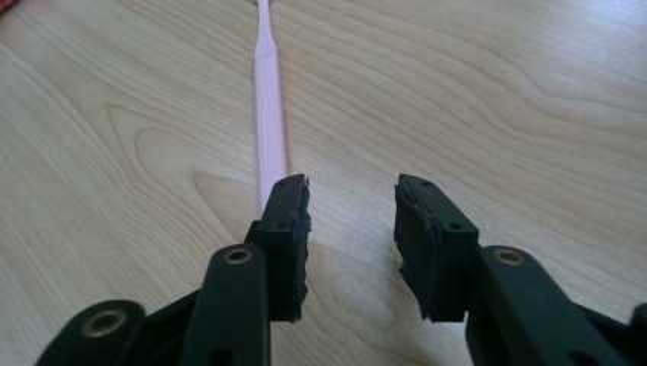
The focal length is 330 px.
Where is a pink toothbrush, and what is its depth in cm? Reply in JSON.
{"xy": [272, 163], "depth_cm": 14.4}
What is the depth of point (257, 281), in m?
0.062
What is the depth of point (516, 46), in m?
0.162
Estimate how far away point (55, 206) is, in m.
0.149
